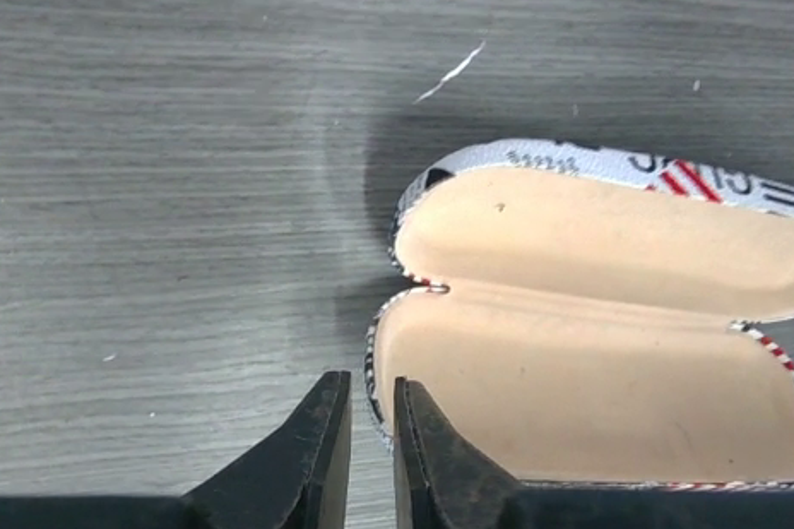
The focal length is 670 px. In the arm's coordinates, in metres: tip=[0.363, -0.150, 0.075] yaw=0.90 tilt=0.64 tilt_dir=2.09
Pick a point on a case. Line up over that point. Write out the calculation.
Case: at (586, 305)
Where the gripper would land: (318, 312)
Error right in the image ≈ 0.087 m
Error up in the image ≈ -0.001 m
Image right, in the arm's axes = (cos(yaw), sin(yaw)) = (cos(0.90), sin(0.90)) = (0.622, 0.783)
Image up, in the arm's axes = (-sin(yaw), cos(yaw)) = (-0.783, 0.622)
Move = error right × image right + error up × image up = 0.087 × (0.622, 0.783) + (-0.001) × (-0.783, 0.622) = (0.055, 0.067) m
New position = tip + move = (0.363, -0.150) + (0.055, 0.067) = (0.418, -0.083) m
Distance to move = √(0.055² + 0.067²) = 0.087 m
Lined up already (within 0.02 m)? 0.087 ≥ 0.02, so no
